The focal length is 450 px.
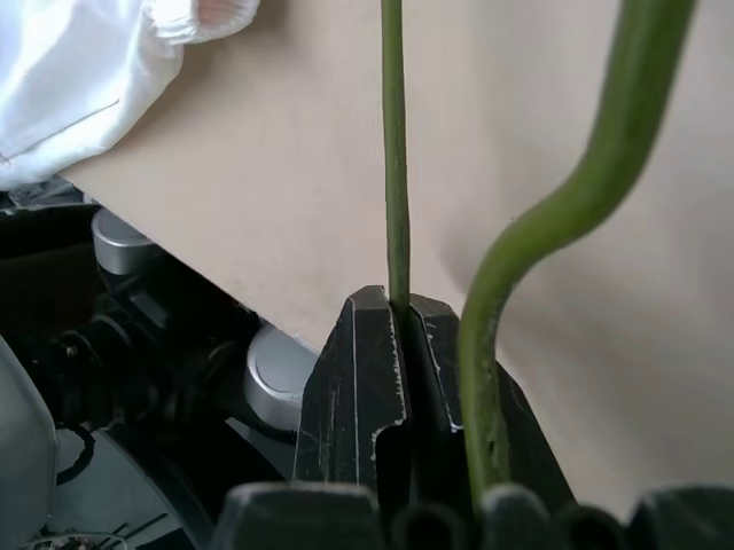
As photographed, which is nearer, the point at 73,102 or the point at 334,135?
the point at 334,135

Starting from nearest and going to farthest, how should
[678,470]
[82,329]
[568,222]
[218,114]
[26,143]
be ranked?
[568,222]
[678,470]
[218,114]
[26,143]
[82,329]

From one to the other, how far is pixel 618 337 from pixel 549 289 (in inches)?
0.69

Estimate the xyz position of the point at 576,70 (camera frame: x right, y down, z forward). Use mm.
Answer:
(45, -43, 94)

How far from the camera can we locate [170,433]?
1.147 feet

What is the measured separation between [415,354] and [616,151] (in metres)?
0.040

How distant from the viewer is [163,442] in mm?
347

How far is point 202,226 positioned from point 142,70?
2.36 inches

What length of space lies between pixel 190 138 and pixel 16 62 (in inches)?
4.50

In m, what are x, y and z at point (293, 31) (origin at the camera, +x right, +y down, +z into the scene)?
(-0.020, -0.071, 0.130)

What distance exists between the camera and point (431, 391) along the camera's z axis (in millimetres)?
64

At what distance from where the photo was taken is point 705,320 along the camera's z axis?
0.293ft

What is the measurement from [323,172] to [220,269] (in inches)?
2.49

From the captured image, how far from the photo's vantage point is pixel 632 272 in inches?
3.74

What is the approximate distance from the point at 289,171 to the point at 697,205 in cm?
10.7

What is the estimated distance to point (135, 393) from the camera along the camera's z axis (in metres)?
0.335

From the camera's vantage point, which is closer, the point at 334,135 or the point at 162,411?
the point at 334,135

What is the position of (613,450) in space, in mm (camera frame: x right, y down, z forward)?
(58, 41, 104)

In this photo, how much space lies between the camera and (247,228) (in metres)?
0.160

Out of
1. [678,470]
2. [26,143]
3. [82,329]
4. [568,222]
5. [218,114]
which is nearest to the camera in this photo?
[568,222]

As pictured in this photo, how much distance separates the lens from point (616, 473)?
0.342 ft

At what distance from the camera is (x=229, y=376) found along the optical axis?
34.5 centimetres

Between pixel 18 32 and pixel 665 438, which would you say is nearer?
pixel 665 438
